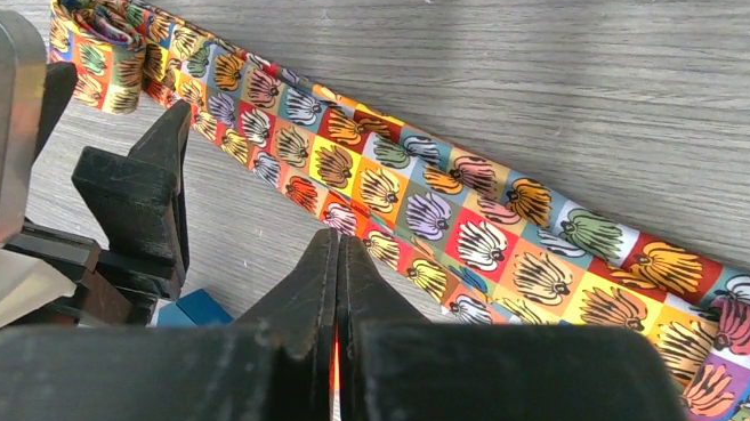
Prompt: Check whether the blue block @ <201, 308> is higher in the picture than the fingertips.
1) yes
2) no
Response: 2

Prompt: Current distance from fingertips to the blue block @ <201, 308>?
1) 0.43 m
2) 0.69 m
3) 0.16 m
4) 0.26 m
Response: 3

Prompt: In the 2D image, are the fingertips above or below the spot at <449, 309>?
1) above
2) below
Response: 1

